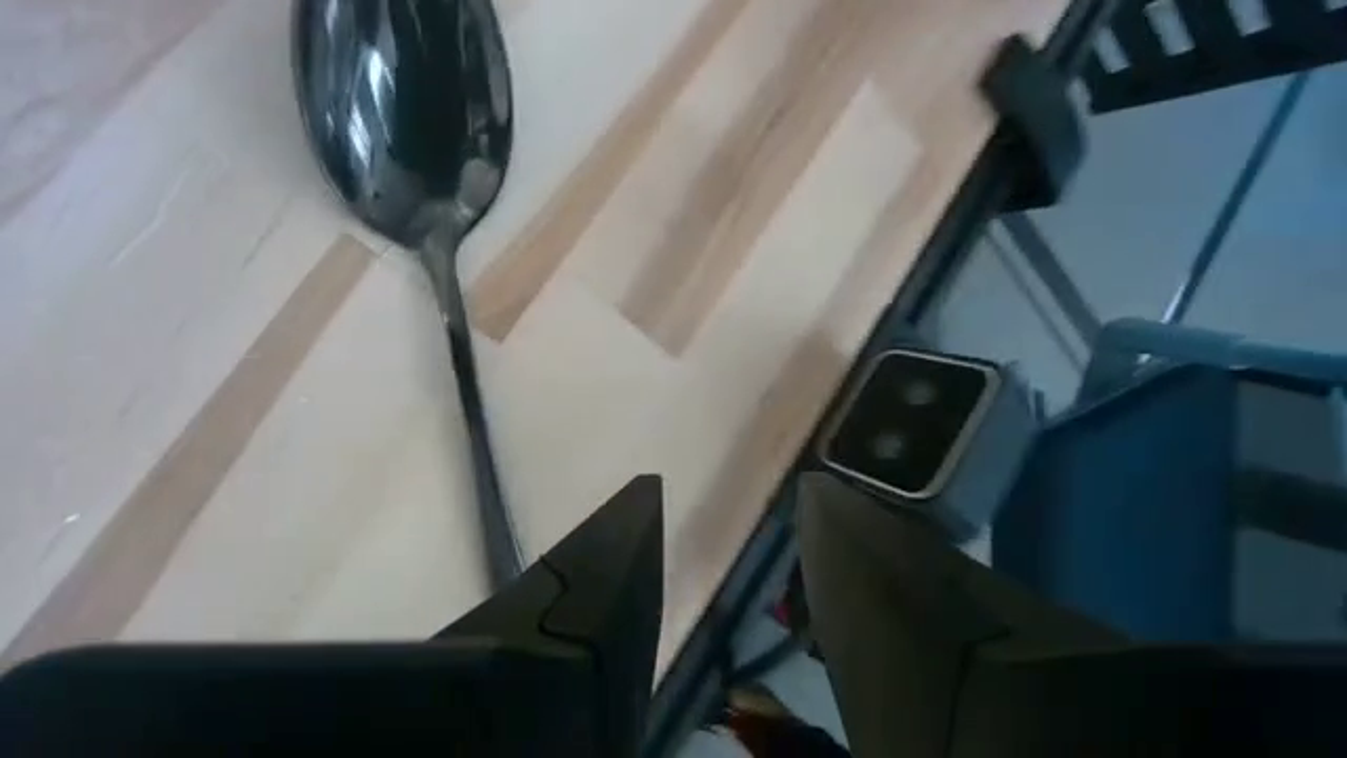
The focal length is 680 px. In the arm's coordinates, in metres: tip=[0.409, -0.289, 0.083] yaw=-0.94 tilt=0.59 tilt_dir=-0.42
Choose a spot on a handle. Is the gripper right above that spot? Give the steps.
Handle: pixel (497, 527)
Spot straight below the gripper: (559, 439)
Gap right in the image ≈ -0.017 m
Gap up in the image ≈ -0.021 m
Image right, in the arm's axes = (cos(yaw), sin(yaw)) = (cos(-0.94), sin(-0.94)) = (0.590, -0.808)
Image up, in the arm's axes = (-sin(yaw), cos(yaw)) = (0.808, 0.590)
Move = gap right × image right + gap up × image up = -0.017 × (0.590, -0.808) + (-0.021) × (0.808, 0.590) = (-0.027, 0.001) m
Goal = tip + move = (0.409, -0.289) + (-0.027, 0.001) = (0.382, -0.288) m
Distance to move = √((-0.027)² + 0.001²) = 0.027 m
Lined up (within 0.02 m)? 0.027 ≥ 0.02, so no
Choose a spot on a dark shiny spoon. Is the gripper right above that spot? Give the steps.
Dark shiny spoon: pixel (400, 60)
Spot straight below the gripper: (559, 439)
Gap right in the image ≈ -0.041 m
Gap up in the image ≈ 0.082 m
Image right, in the arm's axes = (cos(yaw), sin(yaw)) = (cos(-0.94), sin(-0.94)) = (0.590, -0.808)
Image up, in the arm's axes = (-sin(yaw), cos(yaw)) = (0.808, 0.590)
Move = gap right × image right + gap up × image up = -0.041 × (0.590, -0.808) + 0.082 × (0.808, 0.590) = (0.042, 0.082) m
Goal = tip + move = (0.409, -0.289) + (0.042, 0.082) = (0.451, -0.207) m
Distance to move = √(0.042² + 0.082²) = 0.092 m
Lined up (within 0.02 m)? 0.092 ≥ 0.02, so no
